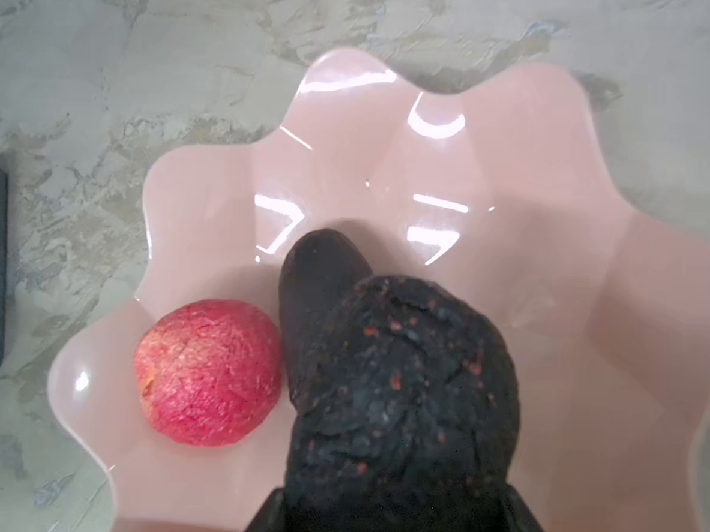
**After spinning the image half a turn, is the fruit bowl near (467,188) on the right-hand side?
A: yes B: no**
B

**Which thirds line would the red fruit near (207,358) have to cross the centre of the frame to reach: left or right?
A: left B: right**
B

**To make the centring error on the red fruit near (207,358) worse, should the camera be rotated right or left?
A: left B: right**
B

